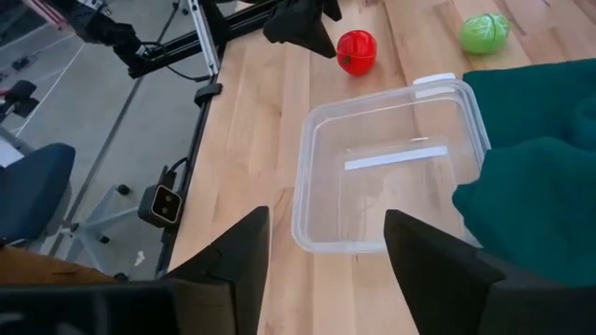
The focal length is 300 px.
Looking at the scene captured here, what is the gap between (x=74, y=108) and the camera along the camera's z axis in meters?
2.884

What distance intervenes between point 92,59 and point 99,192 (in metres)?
2.321

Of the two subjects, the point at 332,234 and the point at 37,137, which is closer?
the point at 332,234

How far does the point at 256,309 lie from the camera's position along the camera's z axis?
0.277 feet

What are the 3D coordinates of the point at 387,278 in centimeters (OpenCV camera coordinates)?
(8.7, 10.1, 28.4)

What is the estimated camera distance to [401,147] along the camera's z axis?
35.4 cm

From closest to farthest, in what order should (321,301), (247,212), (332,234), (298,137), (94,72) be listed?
1. (321,301)
2. (332,234)
3. (247,212)
4. (298,137)
5. (94,72)

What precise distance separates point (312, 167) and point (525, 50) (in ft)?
0.966

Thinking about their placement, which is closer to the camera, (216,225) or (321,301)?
(321,301)

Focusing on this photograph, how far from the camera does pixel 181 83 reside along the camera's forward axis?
2314 millimetres

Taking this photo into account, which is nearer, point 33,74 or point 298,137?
point 298,137

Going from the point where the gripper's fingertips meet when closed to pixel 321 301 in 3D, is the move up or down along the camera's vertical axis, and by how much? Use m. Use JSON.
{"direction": "down", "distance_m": 0.109}

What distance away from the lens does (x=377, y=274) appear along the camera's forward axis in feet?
0.952

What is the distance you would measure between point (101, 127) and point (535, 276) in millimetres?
2895

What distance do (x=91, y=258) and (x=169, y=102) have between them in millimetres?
1188

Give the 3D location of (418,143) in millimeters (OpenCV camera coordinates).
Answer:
(142, -31, 349)

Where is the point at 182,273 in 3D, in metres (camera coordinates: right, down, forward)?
(-0.023, 0.021, 0.061)

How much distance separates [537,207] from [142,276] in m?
1.560

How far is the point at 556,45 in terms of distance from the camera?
13.62 inches

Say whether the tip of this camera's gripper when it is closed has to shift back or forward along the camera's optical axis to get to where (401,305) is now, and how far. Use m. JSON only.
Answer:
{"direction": "forward", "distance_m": 0.159}

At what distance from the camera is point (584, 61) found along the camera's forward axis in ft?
1.040

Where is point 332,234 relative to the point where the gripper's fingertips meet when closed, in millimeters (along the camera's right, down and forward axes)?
(30, 50, 221)

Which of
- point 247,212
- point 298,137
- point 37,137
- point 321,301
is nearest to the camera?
point 321,301

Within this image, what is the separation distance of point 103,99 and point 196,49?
2.565 m

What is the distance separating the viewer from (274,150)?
0.434m

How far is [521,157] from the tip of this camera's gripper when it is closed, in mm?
166

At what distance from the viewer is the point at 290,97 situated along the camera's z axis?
1.586 ft
